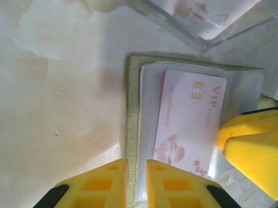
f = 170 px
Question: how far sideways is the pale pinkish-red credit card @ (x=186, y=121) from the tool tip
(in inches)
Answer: 1.3in to the right

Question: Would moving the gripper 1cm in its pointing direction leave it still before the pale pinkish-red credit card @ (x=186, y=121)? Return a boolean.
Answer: True

